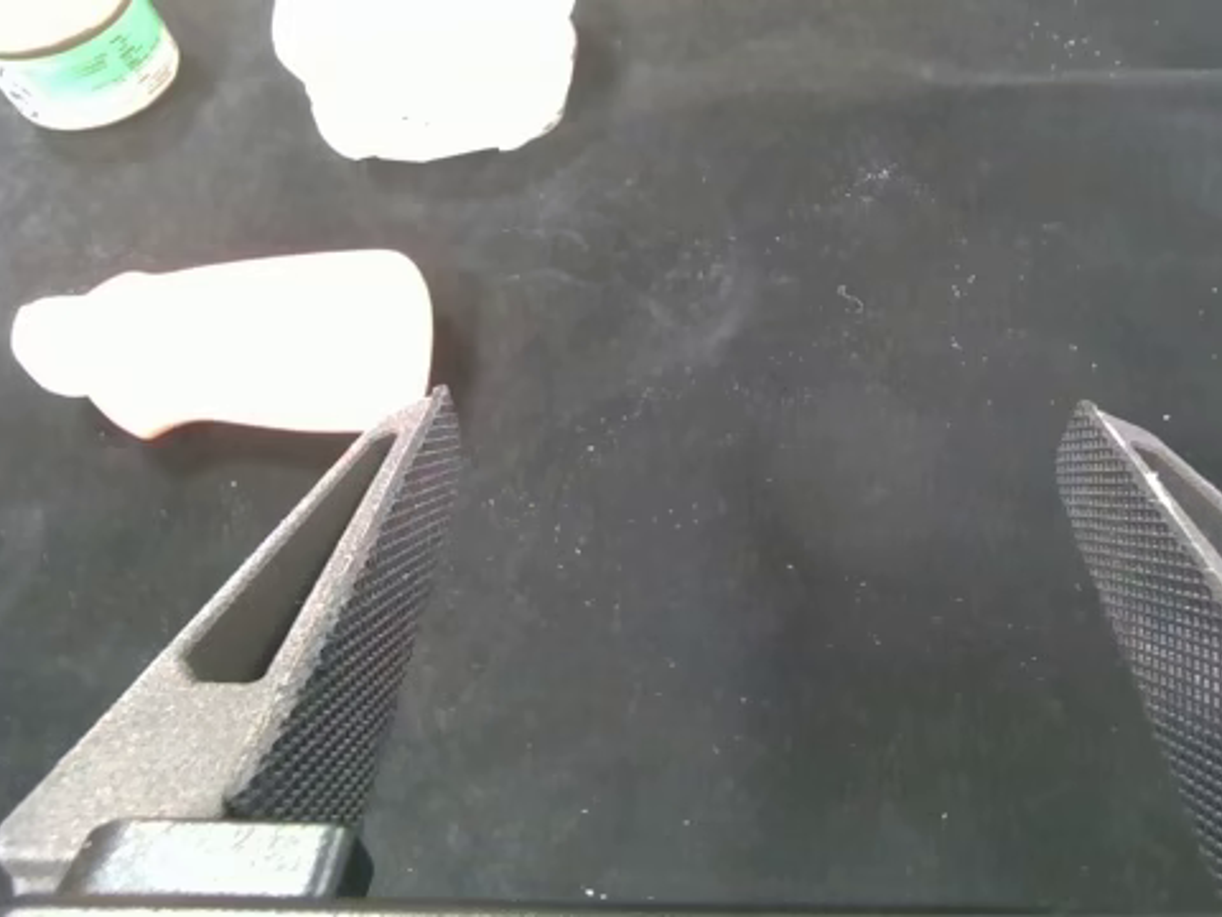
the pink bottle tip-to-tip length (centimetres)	12.6
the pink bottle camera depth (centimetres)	22.7
